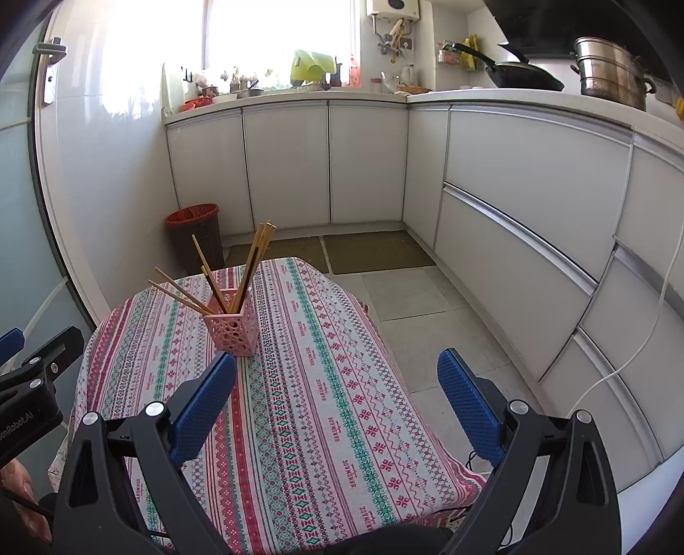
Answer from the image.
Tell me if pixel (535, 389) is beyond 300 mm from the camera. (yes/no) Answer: Yes.
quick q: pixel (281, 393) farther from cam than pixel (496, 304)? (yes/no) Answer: No.
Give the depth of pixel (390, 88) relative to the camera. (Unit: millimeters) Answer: Roughly 1255 mm.
